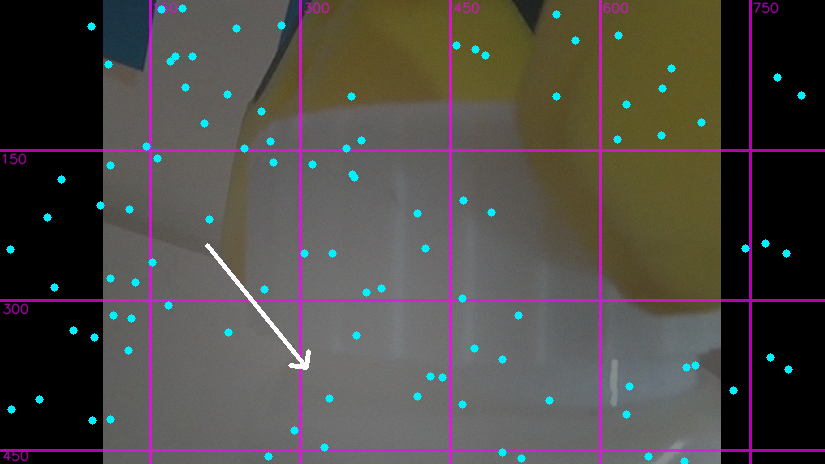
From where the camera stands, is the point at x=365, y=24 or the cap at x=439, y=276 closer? the cap at x=439, y=276
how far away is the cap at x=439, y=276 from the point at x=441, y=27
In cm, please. 4.9 cm
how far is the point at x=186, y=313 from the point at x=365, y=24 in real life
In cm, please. 45.6 cm
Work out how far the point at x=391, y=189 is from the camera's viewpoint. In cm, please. 5.7 cm
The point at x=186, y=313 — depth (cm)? 50.3 cm
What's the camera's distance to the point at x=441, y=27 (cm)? 9.2 cm
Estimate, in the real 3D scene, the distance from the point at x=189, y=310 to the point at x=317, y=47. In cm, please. 45.6 cm
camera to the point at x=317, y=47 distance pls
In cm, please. 8.6 cm
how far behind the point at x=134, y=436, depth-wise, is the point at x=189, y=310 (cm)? 14.4 cm
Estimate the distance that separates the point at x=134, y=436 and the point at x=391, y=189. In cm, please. 35.9 cm
